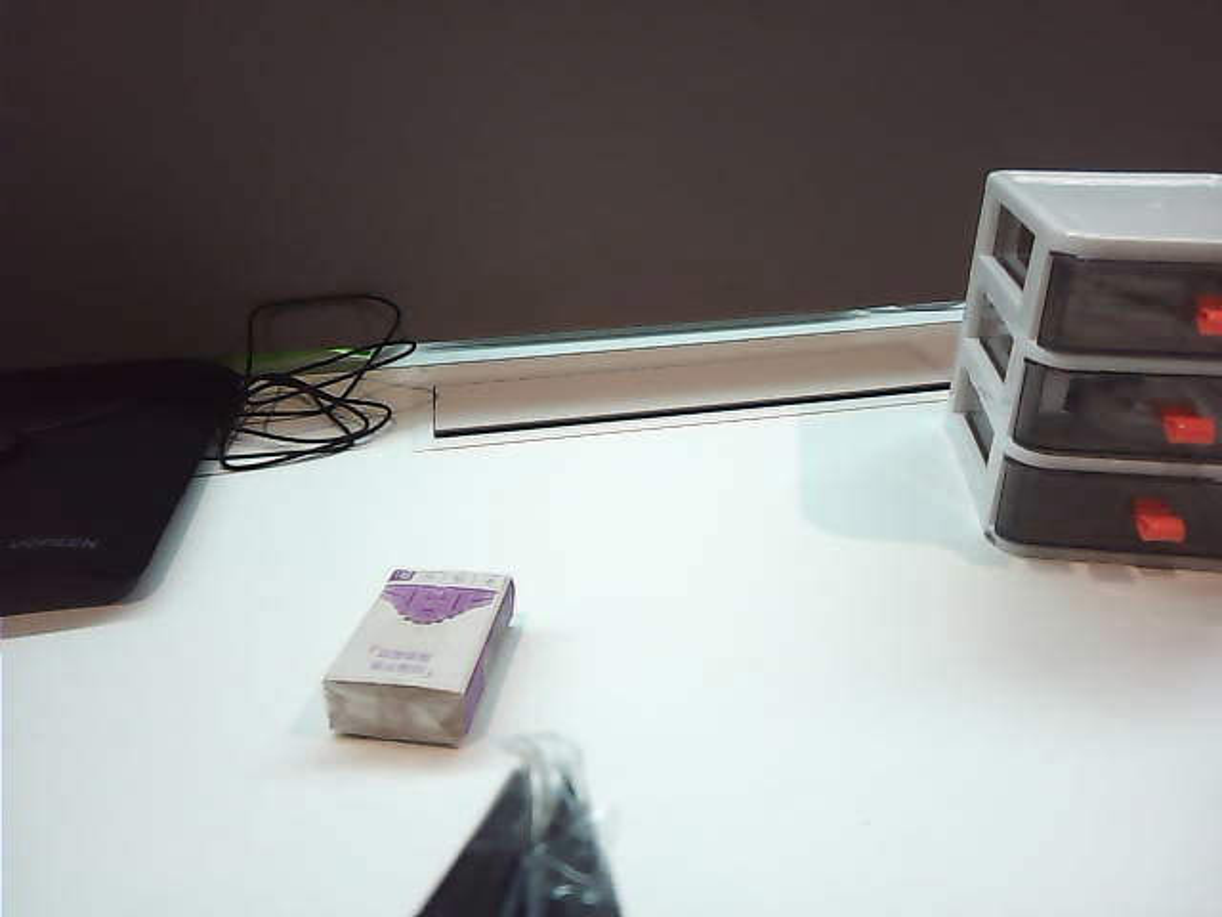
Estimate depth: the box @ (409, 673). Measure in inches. Its depth is about 12.8 inches.
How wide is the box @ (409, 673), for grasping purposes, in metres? Somewhere near 0.056 metres.
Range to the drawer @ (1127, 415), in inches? Around 15.6 inches.
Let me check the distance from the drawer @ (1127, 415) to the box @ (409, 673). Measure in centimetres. 33.1 centimetres
